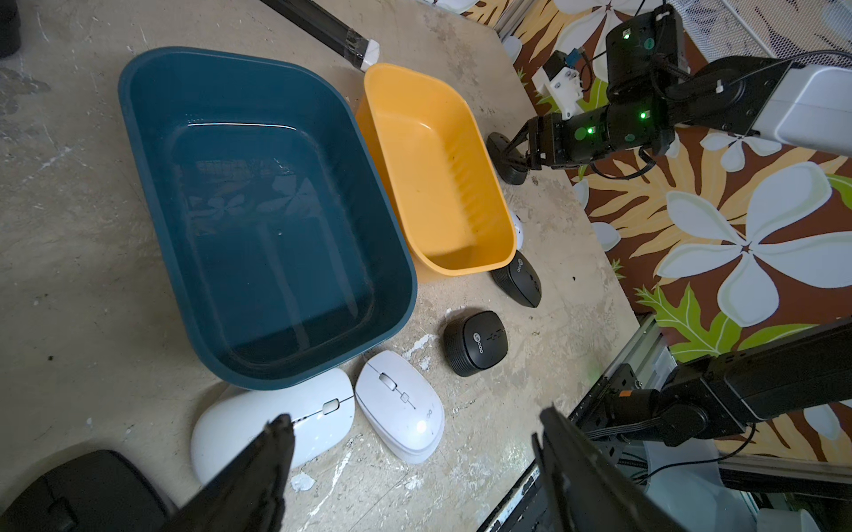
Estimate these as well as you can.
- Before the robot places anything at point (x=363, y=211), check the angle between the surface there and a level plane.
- 84°.
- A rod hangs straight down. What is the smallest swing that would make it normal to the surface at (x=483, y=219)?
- 83°.
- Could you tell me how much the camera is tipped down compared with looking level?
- 51°.
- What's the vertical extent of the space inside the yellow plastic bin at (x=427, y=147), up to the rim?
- 6.1 centimetres.
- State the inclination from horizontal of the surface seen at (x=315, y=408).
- 13°.
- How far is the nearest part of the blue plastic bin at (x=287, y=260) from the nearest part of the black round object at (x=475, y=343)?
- 7.4 centimetres.
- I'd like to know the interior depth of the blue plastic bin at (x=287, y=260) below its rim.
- 6.2 centimetres.
